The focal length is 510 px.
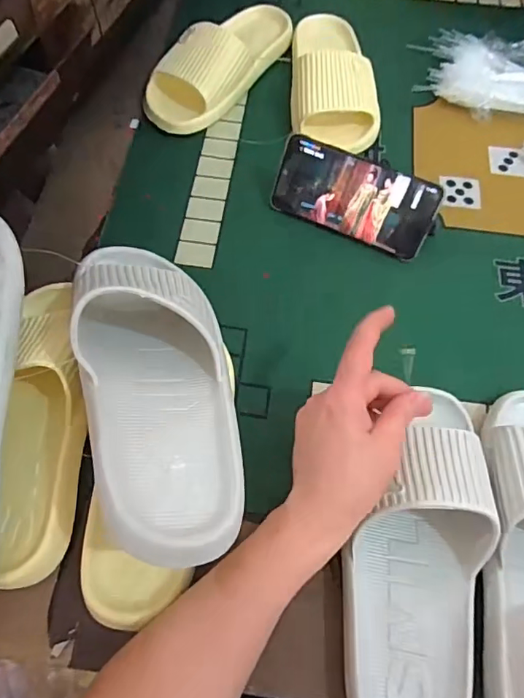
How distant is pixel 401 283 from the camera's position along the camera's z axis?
21.10 inches

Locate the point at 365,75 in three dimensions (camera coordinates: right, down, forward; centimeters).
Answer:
(11.9, -31.5, 60.6)

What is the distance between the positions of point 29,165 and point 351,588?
1.545ft

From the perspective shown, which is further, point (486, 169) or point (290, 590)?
point (486, 169)

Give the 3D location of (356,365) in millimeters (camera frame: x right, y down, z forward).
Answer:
(62, 11, 340)

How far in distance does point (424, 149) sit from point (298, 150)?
185mm

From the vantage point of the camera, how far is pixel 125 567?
1.150 ft

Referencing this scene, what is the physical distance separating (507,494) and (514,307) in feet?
0.730

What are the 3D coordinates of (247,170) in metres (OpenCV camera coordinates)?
(-0.016, -0.198, 0.575)

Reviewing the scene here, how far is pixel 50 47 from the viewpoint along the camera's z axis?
0.446m

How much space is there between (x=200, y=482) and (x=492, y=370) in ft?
1.118

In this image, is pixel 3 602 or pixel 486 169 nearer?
pixel 3 602

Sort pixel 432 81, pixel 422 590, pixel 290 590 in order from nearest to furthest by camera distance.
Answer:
pixel 290 590 → pixel 422 590 → pixel 432 81

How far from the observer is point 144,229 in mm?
540

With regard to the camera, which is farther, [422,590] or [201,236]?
[201,236]

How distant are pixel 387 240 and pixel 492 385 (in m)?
0.178

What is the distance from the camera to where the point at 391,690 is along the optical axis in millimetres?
329

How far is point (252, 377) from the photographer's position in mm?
450

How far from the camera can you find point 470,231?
1.829ft

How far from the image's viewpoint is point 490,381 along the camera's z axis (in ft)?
1.672

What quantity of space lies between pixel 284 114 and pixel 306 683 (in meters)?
0.588

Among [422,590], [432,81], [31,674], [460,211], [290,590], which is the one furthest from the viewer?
[432,81]

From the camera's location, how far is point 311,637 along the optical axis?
0.357 m
